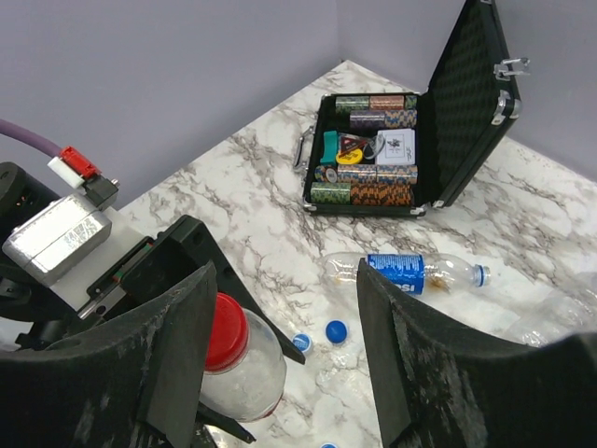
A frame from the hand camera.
Prompt: If the red cap @ (229, 340) were put where the blue cap @ (337, 330) is and the blue cap @ (337, 330) where the red cap @ (229, 340) is, would the blue cap @ (337, 330) be moving away from the camera?
Response: no

Prompt: After rotating the image a quarter turn to the left, would the red cap @ (229, 340) sit above or below the blue cap @ (337, 330)?
Response: below

Prompt: Suppose the blue cap @ (337, 330) and the red cap @ (229, 340) were shifted, keeping their distances from the camera, so it looked straight through both. Which would be at the back, the red cap @ (229, 340) or the blue cap @ (337, 330)?
Response: the blue cap

Prompt: Placing cropped thumbnails of the red cap @ (229, 340) and the blue cap @ (337, 330) side by side in their original left-to-right order, which would be at the left end, the red cap @ (229, 340) or the blue cap @ (337, 330)?
Response: the red cap

